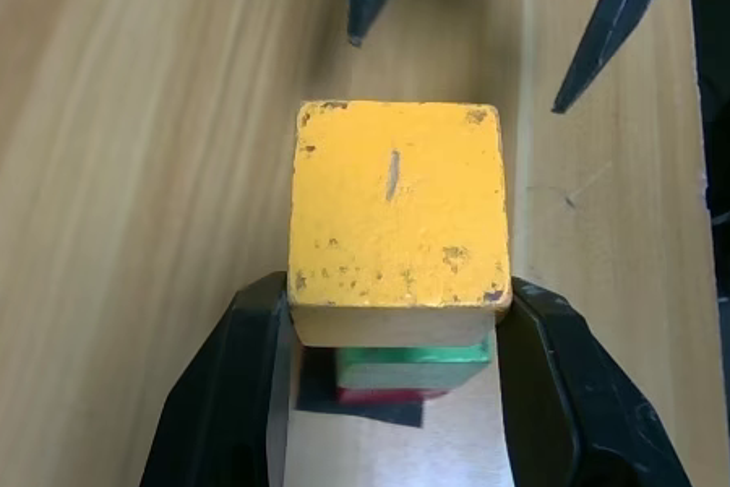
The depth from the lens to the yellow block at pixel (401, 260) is 10.0 centimetres.
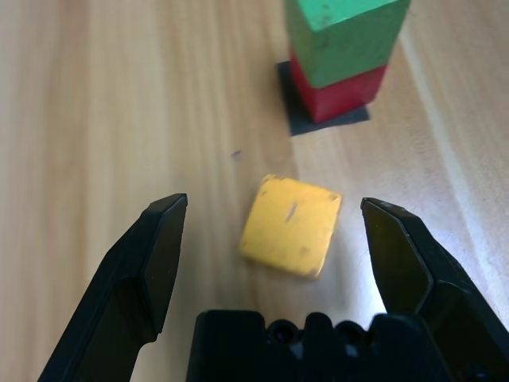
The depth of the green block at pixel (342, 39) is 12.6 centimetres.
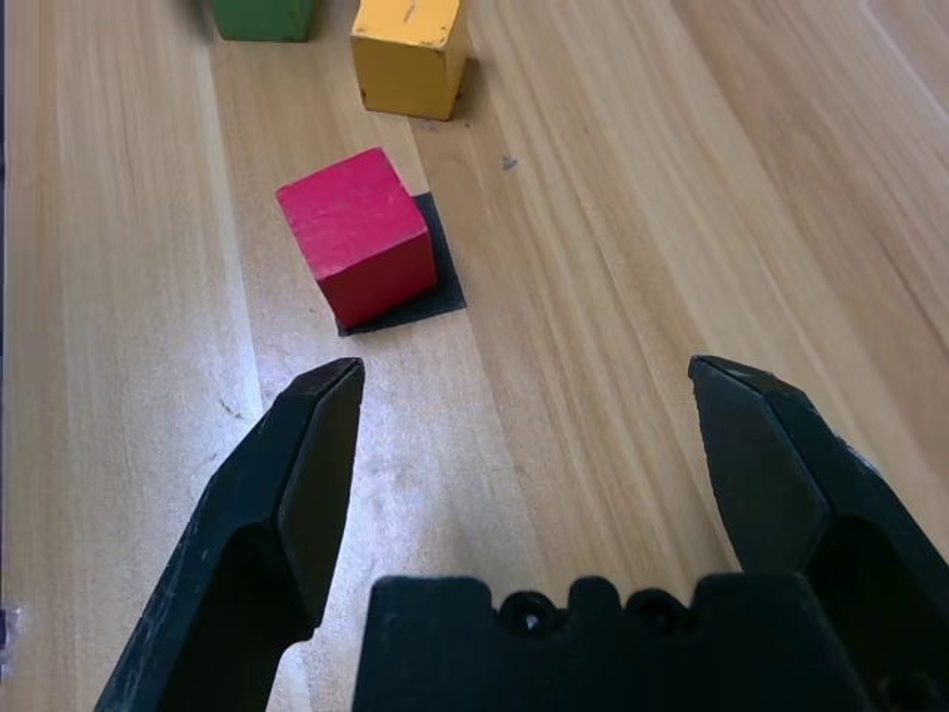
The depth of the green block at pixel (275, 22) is 25.9 centimetres.
